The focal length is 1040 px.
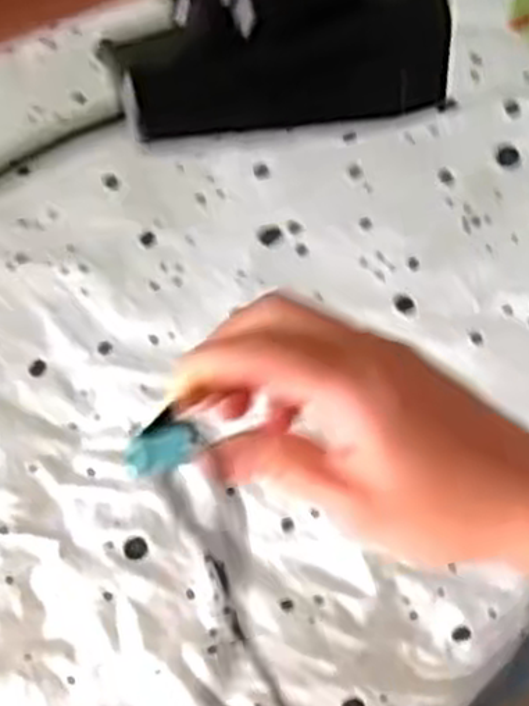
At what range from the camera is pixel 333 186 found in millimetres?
944

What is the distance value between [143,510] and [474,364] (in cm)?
29.9

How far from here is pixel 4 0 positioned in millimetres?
159

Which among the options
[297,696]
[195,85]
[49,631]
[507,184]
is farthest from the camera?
[507,184]

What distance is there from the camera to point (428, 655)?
30.72 inches

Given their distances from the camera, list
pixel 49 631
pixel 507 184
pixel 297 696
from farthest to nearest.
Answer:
pixel 507 184 → pixel 49 631 → pixel 297 696

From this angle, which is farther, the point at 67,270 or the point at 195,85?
the point at 67,270

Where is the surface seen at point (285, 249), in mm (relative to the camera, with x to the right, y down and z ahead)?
(20, -88, 926)

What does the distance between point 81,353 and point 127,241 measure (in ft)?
0.36

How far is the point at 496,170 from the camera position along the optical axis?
93.1 cm

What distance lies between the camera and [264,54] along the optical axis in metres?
0.22

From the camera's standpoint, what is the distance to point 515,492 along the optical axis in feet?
1.01

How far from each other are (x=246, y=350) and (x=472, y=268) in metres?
0.60

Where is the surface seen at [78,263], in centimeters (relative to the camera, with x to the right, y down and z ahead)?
(-16.1, -7.6, 95.0)

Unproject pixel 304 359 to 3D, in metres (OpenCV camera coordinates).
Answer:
(0.013, 0.002, 0.323)

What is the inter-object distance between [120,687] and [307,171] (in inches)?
18.65

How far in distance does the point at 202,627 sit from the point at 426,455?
1.751ft

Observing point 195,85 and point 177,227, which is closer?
point 195,85

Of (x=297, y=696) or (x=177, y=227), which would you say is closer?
(x=297, y=696)

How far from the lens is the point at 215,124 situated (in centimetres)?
22.1

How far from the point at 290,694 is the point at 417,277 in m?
0.37

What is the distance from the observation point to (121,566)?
83.4 cm

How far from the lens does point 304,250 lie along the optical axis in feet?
3.02
